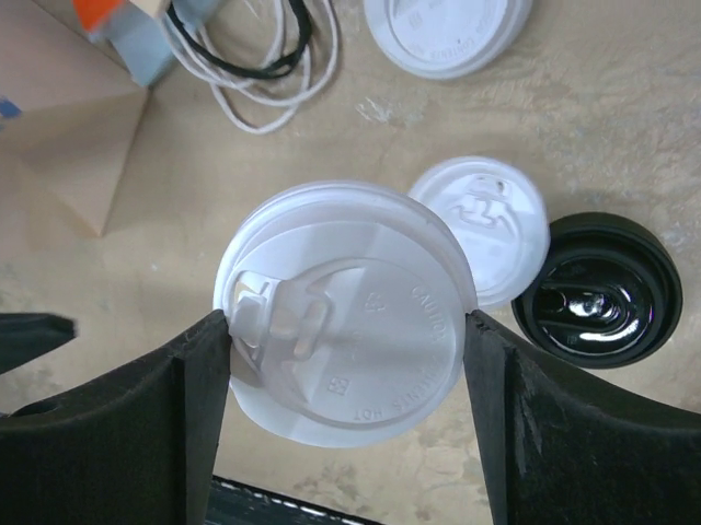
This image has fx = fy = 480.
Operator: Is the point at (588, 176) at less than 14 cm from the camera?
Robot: no
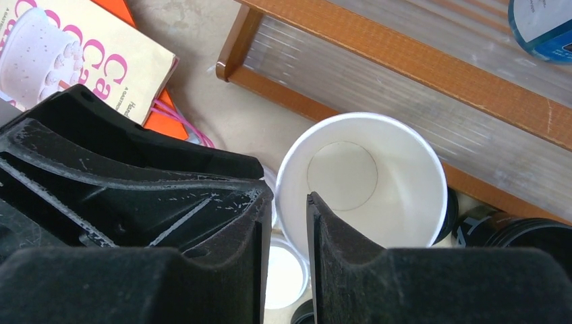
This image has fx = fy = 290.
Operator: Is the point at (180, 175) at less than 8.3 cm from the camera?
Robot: no
